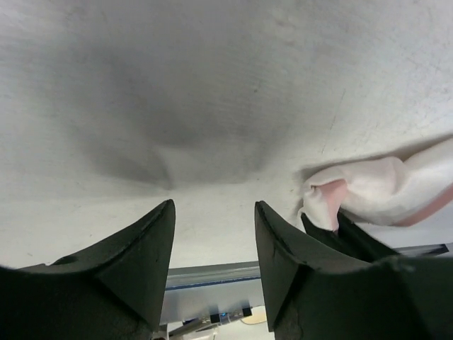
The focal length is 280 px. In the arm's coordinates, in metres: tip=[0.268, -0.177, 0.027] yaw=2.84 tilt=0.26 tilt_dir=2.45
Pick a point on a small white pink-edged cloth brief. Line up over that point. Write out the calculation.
Small white pink-edged cloth brief: pixel (386, 191)
Going straight down, the gripper lands at: (209, 180)
Gap right in the image ≈ 0.110 m
Gap up in the image ≈ -0.021 m
Image right, in the arm's axes = (cos(yaw), sin(yaw)) = (cos(2.84), sin(2.84)) = (-0.955, 0.297)
Image up, in the arm's axes = (-sin(yaw), cos(yaw)) = (-0.297, -0.955)
Move = gap right · image right + gap up · image up = 0.110 · (-0.955, 0.297) + (-0.021) · (-0.297, -0.955) = (-0.099, 0.053) m
Target = tip + move = (0.268, -0.177) + (-0.099, 0.053) = (0.169, -0.124) m
Distance to move = √((-0.099)² + 0.053²) = 0.112 m
Lined up before the move (within 0.02 m)? 0.112 ≥ 0.02, so no
